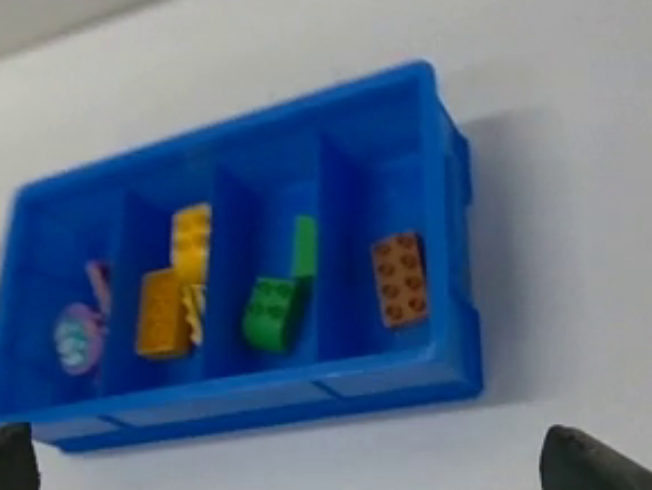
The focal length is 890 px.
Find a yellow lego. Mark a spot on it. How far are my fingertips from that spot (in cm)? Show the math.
Where the fingertips would meet: pixel (284, 448), depth ~ 14.9 cm
Yellow lego: pixel (161, 335), depth ~ 63.5 cm
Ahead = object depth - fingertip depth = 63.5 - 14.9 = 48.6 cm
Right of the fingertips ~ -10.7 cm
Down from the fingertips ~ -1.9 cm
Total distance = sqrt(ahead**2 + right**2 + down**2) = sqrt(48.6**2 + (-10.7)**2 + (-1.9)**2) = 49.8 cm
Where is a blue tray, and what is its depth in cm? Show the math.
Location: (368, 159)
Opposite edges: (201, 129), (243, 427)
Apparent span = sqrt((243 - 201)**2 + (427 - 129)**2) = 301 px
Real span ~ 20.4 cm
Distance from the camera = focal length * real span / apparent span = 890 * 20.4 / 301 = 60.3 cm
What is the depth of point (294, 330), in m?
0.603
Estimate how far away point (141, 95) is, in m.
0.783
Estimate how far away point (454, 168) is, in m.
0.531
